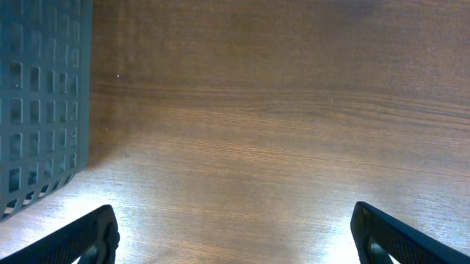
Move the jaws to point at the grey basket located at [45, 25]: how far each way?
Move 8.5 inches left and 2.5 inches up.
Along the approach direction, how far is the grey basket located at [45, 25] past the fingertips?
The grey basket located at [45, 25] is 8.8 inches ahead.
